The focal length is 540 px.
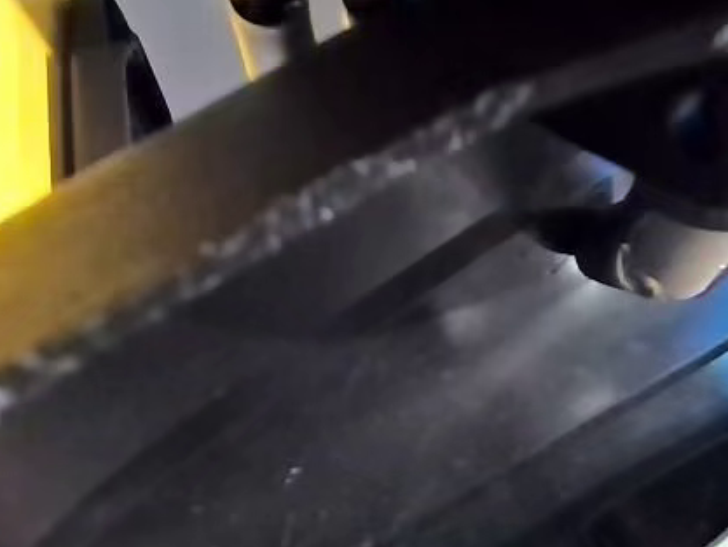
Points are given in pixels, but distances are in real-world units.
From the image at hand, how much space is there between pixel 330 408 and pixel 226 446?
0.033 m

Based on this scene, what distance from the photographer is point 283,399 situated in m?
0.140

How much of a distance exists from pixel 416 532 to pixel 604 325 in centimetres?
8.3

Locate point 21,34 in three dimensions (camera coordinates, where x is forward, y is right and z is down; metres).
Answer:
(0.142, -0.083, -0.058)

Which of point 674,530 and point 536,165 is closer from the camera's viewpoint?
point 536,165

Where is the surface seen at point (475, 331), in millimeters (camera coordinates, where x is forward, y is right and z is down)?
(118, 25, 13)

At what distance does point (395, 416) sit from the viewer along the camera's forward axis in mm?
126

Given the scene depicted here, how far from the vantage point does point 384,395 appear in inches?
4.71

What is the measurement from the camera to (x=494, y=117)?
0.049m

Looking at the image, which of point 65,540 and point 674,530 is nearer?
point 65,540

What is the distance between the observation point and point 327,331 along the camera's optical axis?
103 millimetres

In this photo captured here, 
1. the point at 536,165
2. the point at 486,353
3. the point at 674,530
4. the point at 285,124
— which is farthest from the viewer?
the point at 674,530

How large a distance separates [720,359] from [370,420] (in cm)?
11.3

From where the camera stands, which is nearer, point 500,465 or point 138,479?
point 138,479

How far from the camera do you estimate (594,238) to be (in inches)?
3.66

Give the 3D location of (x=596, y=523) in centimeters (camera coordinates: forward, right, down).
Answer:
(18.5, 8.3, 8.9)

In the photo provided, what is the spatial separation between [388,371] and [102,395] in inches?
2.22

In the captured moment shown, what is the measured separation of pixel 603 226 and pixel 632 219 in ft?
0.033

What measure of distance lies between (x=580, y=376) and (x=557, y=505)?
2.42 inches

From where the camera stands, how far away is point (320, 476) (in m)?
0.123

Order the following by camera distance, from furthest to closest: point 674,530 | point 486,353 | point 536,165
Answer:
1. point 674,530
2. point 486,353
3. point 536,165

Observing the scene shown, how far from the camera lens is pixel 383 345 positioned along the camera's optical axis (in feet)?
0.355

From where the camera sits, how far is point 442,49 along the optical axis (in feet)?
0.174
